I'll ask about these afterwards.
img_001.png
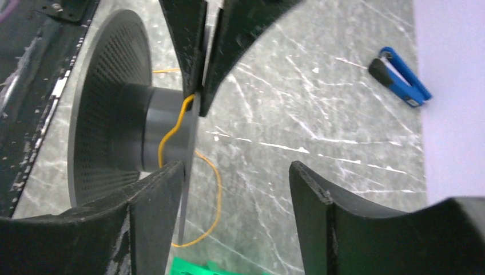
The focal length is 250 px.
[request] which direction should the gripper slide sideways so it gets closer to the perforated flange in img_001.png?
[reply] Left
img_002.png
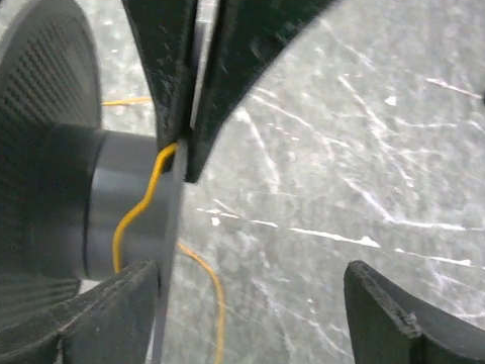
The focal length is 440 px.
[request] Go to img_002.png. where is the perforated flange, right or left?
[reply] Left
